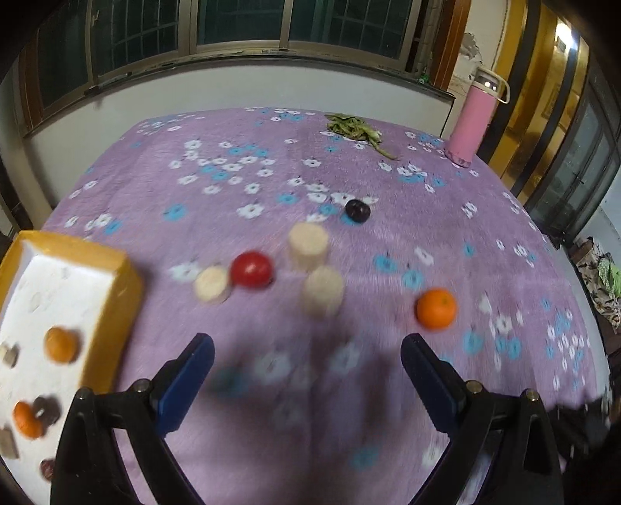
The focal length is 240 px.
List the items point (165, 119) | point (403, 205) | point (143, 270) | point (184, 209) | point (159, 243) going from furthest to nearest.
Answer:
point (165, 119) > point (403, 205) > point (184, 209) > point (159, 243) > point (143, 270)

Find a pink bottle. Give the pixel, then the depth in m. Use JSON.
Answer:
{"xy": [474, 121], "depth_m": 0.324}

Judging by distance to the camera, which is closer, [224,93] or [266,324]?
[266,324]

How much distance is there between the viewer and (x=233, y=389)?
136 mm

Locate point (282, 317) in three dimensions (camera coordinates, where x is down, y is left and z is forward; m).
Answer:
(0.037, 0.017, 0.171)

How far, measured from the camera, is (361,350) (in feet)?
0.531

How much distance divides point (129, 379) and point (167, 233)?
0.143m

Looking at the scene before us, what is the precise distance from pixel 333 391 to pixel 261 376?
0.049 m

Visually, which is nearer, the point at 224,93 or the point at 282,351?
the point at 282,351

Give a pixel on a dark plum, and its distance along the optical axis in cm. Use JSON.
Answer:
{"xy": [357, 210], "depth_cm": 23.2}

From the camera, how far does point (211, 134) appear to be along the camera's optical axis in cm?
32.9

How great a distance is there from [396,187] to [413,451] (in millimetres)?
302

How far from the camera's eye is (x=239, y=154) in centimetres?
30.7

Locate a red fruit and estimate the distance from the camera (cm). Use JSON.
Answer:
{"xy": [251, 269], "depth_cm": 16.6}

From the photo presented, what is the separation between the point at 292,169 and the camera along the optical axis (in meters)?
0.292

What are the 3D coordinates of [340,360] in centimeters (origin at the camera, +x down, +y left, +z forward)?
(6.5, -2.3, 15.6)

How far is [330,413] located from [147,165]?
1.220 feet

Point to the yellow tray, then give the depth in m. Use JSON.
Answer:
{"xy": [124, 288], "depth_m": 0.137}

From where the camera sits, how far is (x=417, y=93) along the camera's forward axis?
884 mm

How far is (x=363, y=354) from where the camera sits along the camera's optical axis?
0.525ft

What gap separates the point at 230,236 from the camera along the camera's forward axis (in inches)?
8.40
